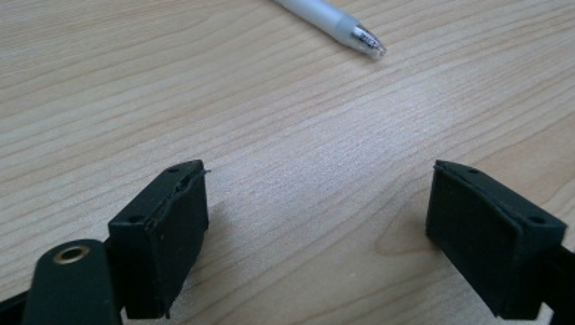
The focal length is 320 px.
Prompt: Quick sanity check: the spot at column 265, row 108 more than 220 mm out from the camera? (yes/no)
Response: no

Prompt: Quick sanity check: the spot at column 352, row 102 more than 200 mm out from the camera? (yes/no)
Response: no

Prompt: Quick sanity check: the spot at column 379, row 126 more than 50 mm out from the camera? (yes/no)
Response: yes

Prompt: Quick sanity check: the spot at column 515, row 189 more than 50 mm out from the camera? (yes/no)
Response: yes

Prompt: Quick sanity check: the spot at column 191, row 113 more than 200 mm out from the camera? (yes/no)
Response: no

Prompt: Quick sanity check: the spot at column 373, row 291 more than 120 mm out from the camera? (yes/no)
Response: no

